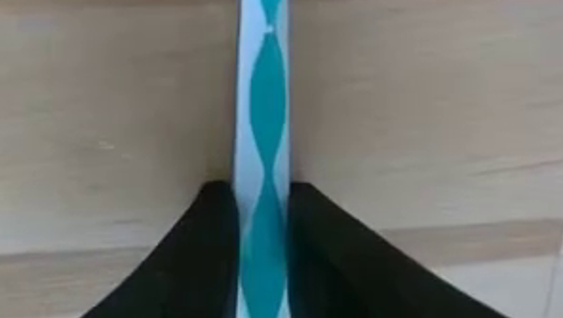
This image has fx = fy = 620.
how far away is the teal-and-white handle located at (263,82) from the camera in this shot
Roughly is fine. Looks like 3 inches.
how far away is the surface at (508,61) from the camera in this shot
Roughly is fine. Looks like 4 inches.
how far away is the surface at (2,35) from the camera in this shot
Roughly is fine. Looks like 3 inches.
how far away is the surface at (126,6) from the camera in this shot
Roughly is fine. Looks like 3 inches.
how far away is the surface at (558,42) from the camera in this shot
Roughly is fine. Looks like 4 inches.
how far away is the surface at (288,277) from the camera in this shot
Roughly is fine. Looks like 4 inches.
